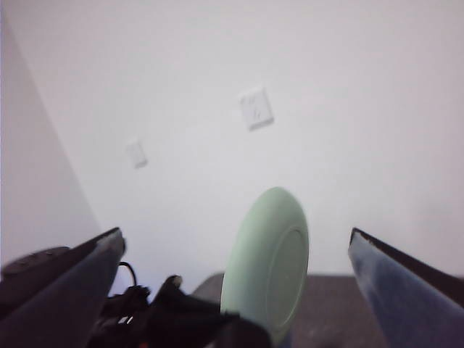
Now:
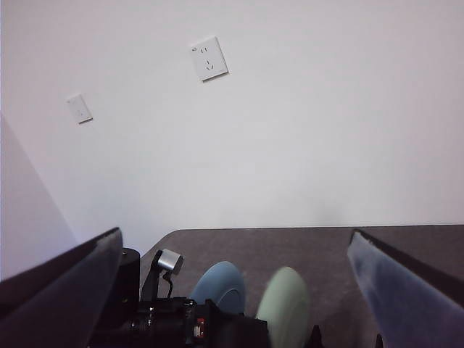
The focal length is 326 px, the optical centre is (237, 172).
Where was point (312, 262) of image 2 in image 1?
[360, 312]
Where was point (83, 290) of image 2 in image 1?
on the gripper
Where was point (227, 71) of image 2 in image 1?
[272, 119]
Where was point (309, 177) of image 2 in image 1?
[354, 222]
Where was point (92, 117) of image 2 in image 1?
[147, 162]
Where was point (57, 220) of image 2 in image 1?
hidden
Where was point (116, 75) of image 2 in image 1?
[171, 124]
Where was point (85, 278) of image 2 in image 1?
on the gripper
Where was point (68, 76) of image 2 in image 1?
[129, 125]
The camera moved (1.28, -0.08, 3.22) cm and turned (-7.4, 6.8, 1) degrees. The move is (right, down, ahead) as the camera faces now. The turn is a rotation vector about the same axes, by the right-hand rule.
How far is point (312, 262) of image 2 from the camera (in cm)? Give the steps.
In image 1: (360, 312)
Lens distortion: small
Corrected for the turn = (360, 312) rotated by (7.4, -6.8, -1) degrees = (315, 259)
Disparity in x = 315 - 312 = 3 px, too small to triangulate
Estimated depth ≈ 77.1 cm
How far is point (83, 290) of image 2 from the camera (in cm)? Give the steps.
In image 1: it moves with the camera, so can't triangulate
Estimated depth ≈ 9.8 cm
